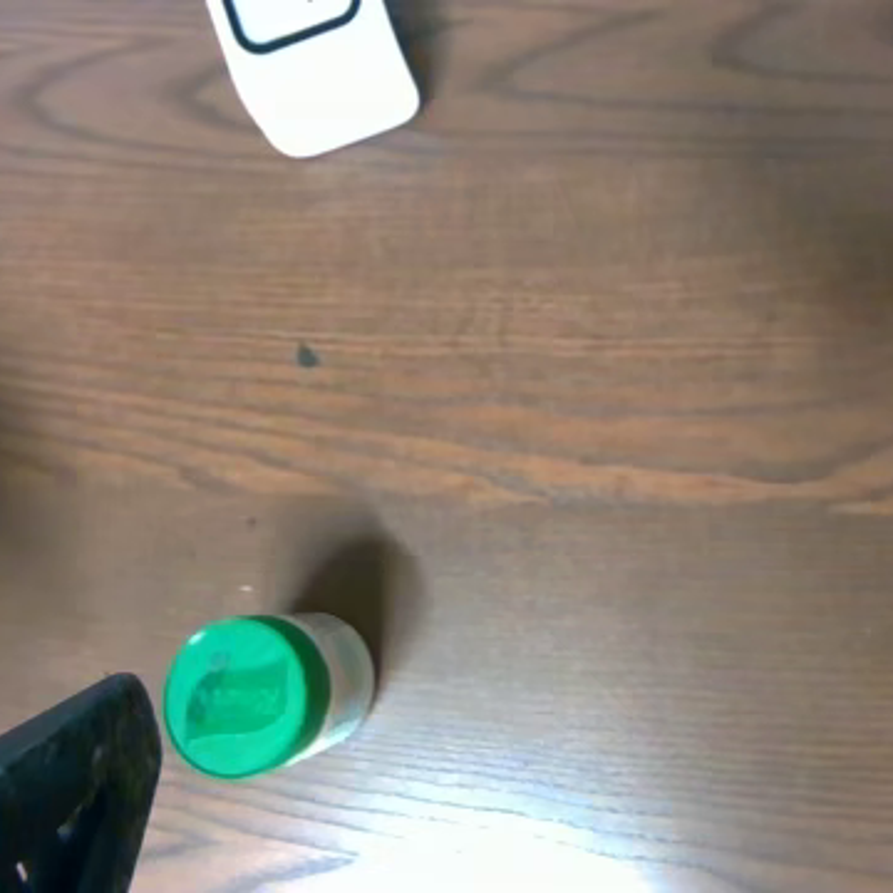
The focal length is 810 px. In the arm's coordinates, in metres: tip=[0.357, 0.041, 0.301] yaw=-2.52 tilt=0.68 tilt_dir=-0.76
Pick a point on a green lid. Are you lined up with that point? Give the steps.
Green lid: at (246, 693)
Going straight down, the gripper lands at: (643, 662)
Error right in the picture ≈ -0.152 m
Error up in the picture ≈ -0.012 m
Picture right, in the arm's axes = (cos(yaw), sin(yaw)) = (cos(-2.52), sin(-2.52)) = (-0.813, -0.582)
Picture up, in the arm's axes = (-sin(yaw), cos(yaw)) = (0.582, -0.813)
Move = error right × picture right + error up × picture up = -0.152 × (-0.813, -0.582) + (-0.012) × (0.582, -0.813) = (0.117, 0.098) m
Goal = tip + move = (0.357, 0.041) + (0.117, 0.098) = (0.474, 0.139) m
Distance to move = √(0.117² + 0.098²) = 0.153 m
Lined up (within 0.02 m)? 0.153 ≥ 0.02, so no
